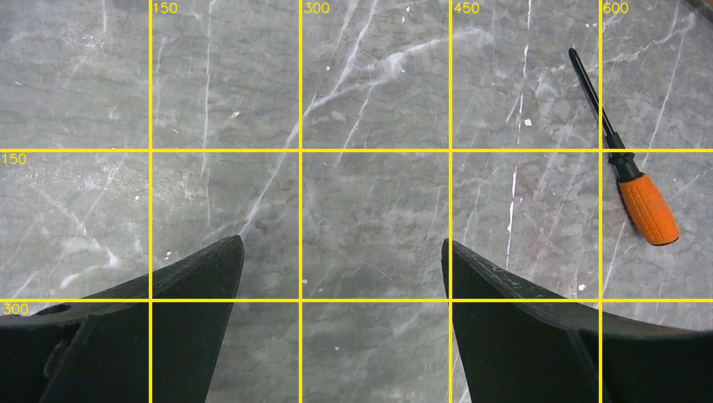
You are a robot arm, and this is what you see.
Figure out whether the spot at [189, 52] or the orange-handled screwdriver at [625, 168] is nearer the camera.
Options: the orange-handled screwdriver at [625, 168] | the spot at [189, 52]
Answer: the spot at [189, 52]
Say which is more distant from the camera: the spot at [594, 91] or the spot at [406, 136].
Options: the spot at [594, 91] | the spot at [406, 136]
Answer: the spot at [594, 91]
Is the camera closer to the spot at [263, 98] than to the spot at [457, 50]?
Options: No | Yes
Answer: Yes
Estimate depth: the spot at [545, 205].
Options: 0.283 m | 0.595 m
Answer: 0.283 m
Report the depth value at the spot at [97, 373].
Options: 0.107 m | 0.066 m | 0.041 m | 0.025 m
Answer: 0.066 m
